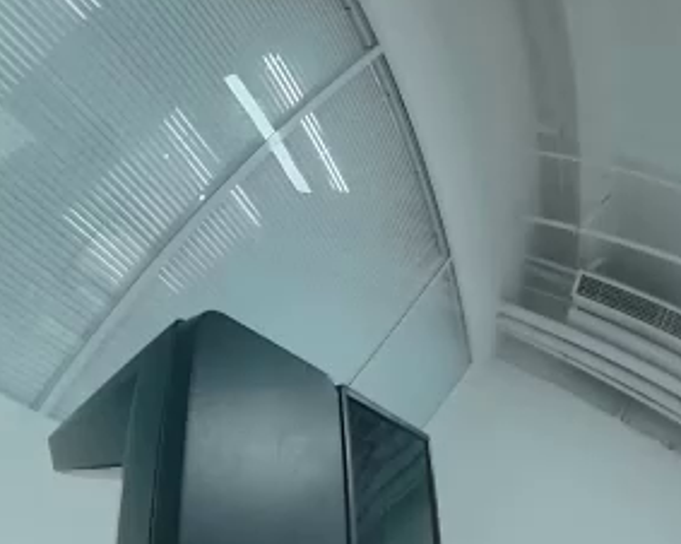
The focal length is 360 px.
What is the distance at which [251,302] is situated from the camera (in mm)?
1237

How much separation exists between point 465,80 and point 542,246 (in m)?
1.697

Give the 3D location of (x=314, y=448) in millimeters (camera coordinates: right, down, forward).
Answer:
(-6, 50, 96)

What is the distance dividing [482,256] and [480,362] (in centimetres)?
99.8

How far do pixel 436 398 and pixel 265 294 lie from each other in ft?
5.907

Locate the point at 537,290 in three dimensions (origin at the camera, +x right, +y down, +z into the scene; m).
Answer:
(1.633, 0.080, 2.988)

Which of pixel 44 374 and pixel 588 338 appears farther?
pixel 588 338

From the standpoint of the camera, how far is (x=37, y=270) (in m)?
0.736

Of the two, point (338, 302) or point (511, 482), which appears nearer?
point (338, 302)

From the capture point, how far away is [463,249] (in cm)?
215.4

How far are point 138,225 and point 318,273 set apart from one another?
0.705 meters

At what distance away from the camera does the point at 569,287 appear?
2729mm

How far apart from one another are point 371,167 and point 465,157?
2.251 ft

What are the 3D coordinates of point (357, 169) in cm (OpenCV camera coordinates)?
(6.8, -39.4, 146.6)

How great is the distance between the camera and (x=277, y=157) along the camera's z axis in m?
1.194

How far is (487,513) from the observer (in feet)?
6.519

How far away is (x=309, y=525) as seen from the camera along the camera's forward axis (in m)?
0.082

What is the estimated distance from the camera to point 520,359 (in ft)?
9.431

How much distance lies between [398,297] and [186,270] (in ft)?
3.662

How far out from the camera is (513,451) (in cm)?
230.0

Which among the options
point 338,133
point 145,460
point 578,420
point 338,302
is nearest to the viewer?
point 145,460

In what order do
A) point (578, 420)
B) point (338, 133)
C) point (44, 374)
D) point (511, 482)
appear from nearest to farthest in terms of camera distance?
point (44, 374)
point (338, 133)
point (511, 482)
point (578, 420)

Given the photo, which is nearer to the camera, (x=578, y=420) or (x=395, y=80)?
(x=395, y=80)
